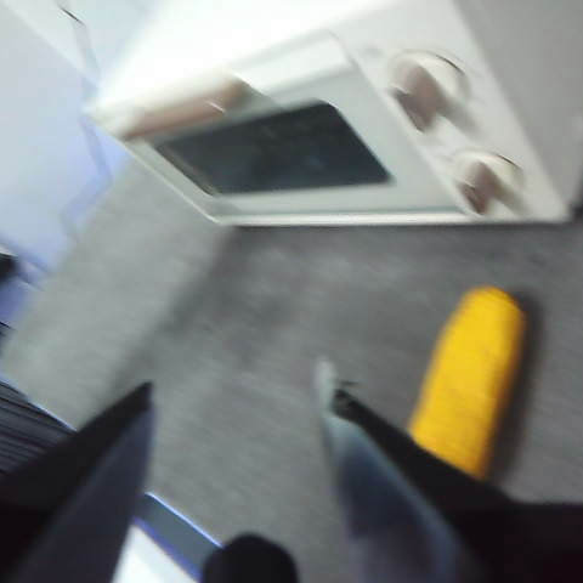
Vertically in the frame, which direction is the corn at <476, 377> from the oven at <330, 134>: down or up?
[a] up
[b] down
-> b
Is the end effector offset to the right relative to the corn at <476, 377>?
[a] Yes
[b] No
-> b
Which horizontal direction, as seen in the wrist camera image, should the oven at <330, 134> be moved so it's aligned with the gripper?
[a] right
[b] left
-> b
